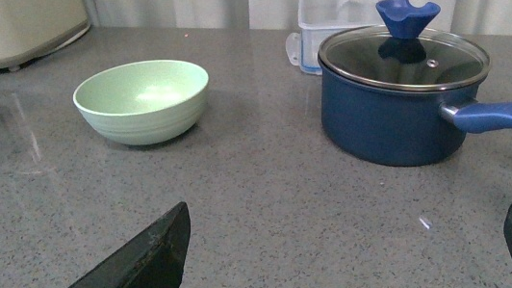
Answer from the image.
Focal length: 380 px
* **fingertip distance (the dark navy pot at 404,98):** 24.9cm
